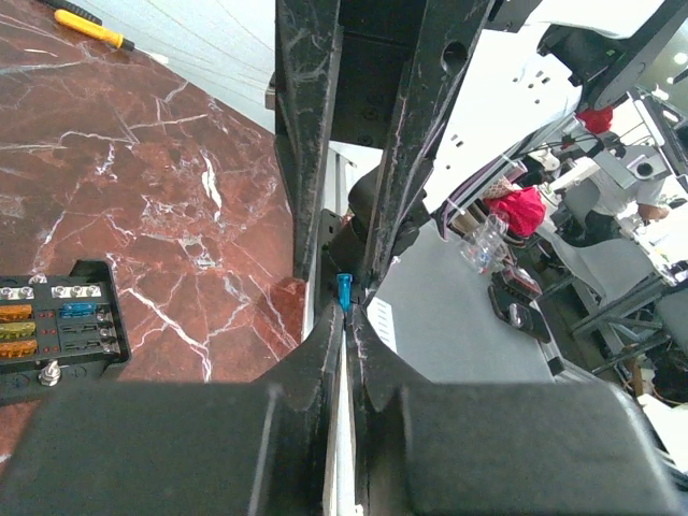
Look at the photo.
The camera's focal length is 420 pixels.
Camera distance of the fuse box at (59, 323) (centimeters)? The fuse box at (59, 323) appears at a camera distance of 26.8 cm.
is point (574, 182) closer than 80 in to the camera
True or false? true
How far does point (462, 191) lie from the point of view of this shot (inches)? Seen from the camera, point (462, 191) lies at a depth of 31.3 in.
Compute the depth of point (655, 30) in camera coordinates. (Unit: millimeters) The z-distance from the camera to point (655, 30) is 363 mm.
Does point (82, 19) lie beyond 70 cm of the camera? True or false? false
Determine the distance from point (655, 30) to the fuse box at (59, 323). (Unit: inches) The segment joining point (655, 30) and the fuse box at (59, 323) has a length of 20.5 in.
